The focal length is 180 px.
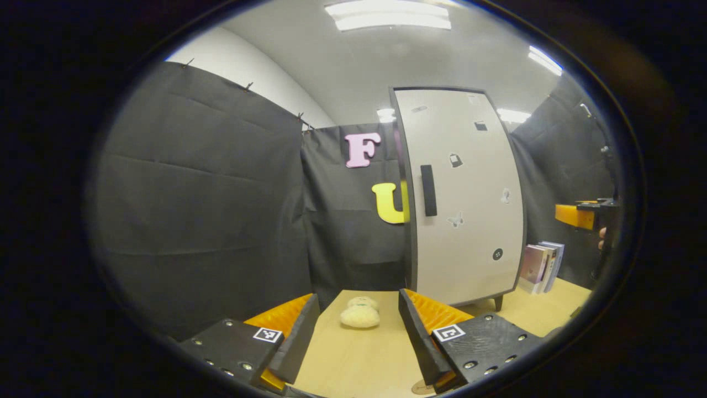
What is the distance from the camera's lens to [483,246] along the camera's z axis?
1.229ft

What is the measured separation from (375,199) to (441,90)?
906mm

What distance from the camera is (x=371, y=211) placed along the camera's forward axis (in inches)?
45.26

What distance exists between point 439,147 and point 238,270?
3.207 ft

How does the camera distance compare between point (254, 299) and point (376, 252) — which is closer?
point (254, 299)

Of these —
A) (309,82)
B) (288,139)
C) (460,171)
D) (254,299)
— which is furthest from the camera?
(309,82)

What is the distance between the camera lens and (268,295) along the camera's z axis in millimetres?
748

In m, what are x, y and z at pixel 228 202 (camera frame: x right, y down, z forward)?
(-0.590, 0.011, 0.696)

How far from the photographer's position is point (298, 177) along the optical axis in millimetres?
1289

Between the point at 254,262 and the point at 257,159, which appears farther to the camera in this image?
the point at 257,159

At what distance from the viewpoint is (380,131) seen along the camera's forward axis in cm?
143.5

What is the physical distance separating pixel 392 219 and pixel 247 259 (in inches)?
36.32

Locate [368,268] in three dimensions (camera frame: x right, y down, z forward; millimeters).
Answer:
(106, 502, 1060)

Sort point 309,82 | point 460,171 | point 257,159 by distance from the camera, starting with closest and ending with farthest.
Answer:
point 460,171 → point 257,159 → point 309,82

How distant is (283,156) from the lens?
1.16m

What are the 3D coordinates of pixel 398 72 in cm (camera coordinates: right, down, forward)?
(68.1, -214.4, 187.1)

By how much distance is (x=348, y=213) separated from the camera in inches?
45.96

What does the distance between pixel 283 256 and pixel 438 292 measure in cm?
86.3

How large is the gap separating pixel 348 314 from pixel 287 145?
1271 millimetres

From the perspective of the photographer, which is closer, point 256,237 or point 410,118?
point 410,118

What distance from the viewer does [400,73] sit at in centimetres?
190.4

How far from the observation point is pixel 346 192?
49.82 inches

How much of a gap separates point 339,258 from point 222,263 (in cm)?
73.6
